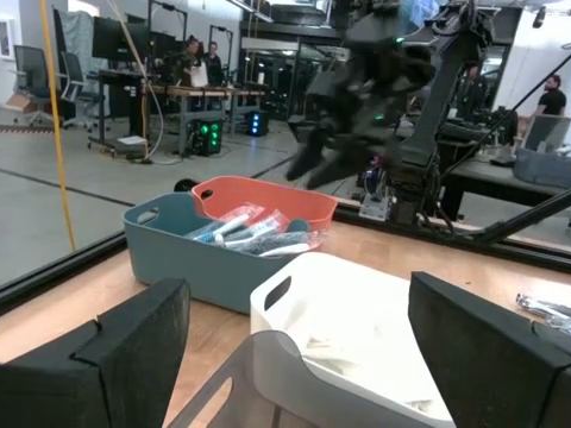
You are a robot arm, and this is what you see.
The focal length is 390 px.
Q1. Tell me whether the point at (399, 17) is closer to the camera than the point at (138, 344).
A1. no

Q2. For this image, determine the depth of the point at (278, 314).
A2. approx. 34.3cm

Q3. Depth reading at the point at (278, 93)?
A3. approx. 498.3cm

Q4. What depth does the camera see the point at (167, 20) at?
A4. approx. 450.8cm

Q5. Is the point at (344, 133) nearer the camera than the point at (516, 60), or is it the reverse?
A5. the point at (344, 133)

